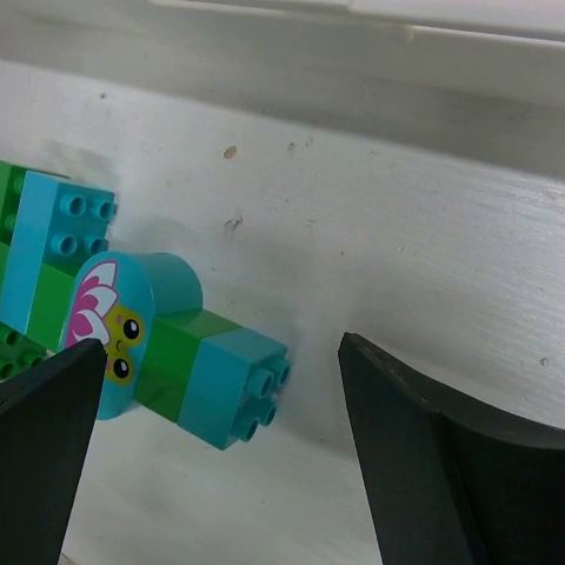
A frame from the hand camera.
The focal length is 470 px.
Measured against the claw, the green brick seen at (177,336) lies left.
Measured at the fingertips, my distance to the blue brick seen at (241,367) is 1 centimeter.
